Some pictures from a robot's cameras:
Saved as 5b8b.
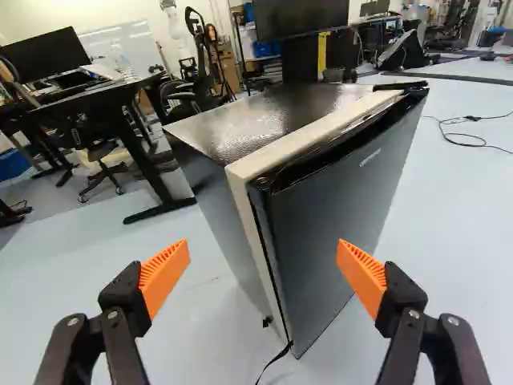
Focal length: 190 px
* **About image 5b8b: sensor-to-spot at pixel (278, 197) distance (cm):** 23
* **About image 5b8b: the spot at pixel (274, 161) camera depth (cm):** 25
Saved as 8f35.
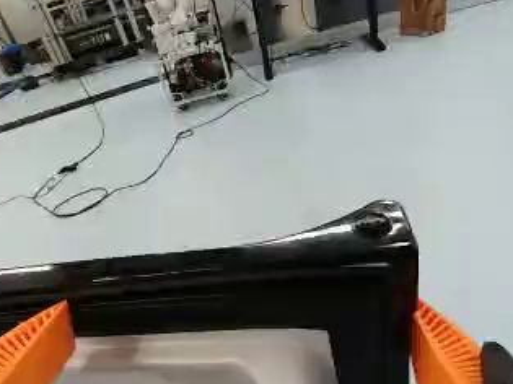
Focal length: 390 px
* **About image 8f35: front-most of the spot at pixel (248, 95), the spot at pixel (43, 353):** spot at pixel (43, 353)
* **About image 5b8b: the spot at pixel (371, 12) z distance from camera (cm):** 492
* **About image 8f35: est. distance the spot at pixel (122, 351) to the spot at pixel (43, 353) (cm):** 4
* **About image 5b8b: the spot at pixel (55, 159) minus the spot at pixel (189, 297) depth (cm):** 184
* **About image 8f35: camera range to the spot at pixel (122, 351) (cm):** 17
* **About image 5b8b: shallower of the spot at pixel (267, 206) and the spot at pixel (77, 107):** spot at pixel (267, 206)
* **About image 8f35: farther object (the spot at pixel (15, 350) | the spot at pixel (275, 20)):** spot at pixel (275, 20)
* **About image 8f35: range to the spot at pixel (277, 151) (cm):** 212
